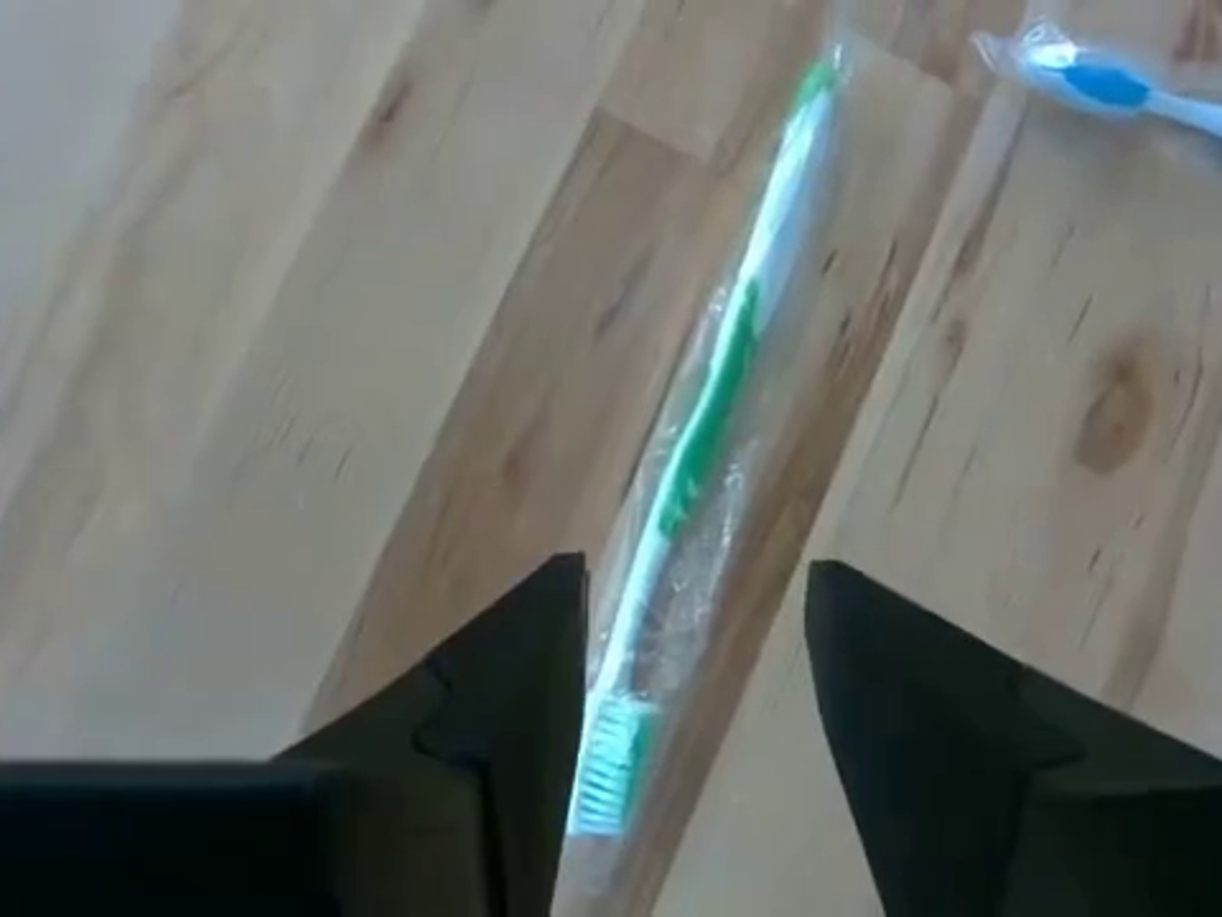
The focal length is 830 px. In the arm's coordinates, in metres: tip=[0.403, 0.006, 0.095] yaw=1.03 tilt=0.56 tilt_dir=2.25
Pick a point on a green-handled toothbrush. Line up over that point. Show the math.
Green-handled toothbrush: at (622, 714)
Going straight down, the gripper lands at: (600, 608)
Gap right in the image: about 0.006 m
Gap up in the image: about -0.023 m
Image right, in the arm's axes = (cos(yaw), sin(yaw)) = (cos(1.03), sin(1.03)) = (0.515, 0.857)
Image up, in the arm's axes = (-sin(yaw), cos(yaw)) = (-0.857, 0.515)
Move = gap right * image right + gap up * image up = 0.006 * (0.515, 0.857) + (-0.023) * (-0.857, 0.515) = (0.023, -0.007) m
Target = tip + move = (0.403, 0.006) + (0.023, -0.007) = (0.426, -0.001) m
Distance to move = sqrt(0.023^2 + (-0.007)^2) = 0.024 m
Lined up to begin with (within 0.02 m)? 0.024 >= 0.02, so no
